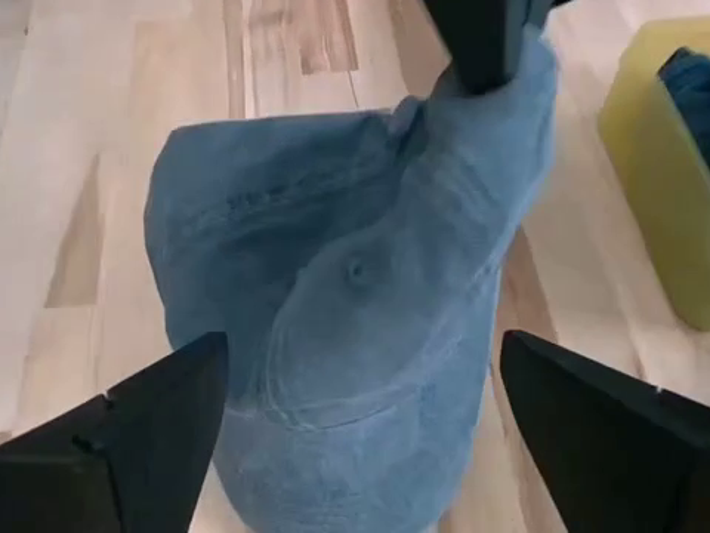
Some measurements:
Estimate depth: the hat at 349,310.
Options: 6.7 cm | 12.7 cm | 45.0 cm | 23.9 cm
12.7 cm
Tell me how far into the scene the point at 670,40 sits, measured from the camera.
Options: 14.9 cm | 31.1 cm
31.1 cm
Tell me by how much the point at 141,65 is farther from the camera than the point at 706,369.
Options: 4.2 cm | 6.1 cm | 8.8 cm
8.8 cm
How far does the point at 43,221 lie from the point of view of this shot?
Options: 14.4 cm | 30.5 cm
30.5 cm
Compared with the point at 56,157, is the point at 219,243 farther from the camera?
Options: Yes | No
No
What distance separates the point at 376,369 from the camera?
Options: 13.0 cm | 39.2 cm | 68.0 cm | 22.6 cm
13.0 cm
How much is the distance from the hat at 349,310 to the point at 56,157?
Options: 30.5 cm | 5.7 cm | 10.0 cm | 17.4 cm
30.5 cm
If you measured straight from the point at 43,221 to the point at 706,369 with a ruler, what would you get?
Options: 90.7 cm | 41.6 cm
41.6 cm
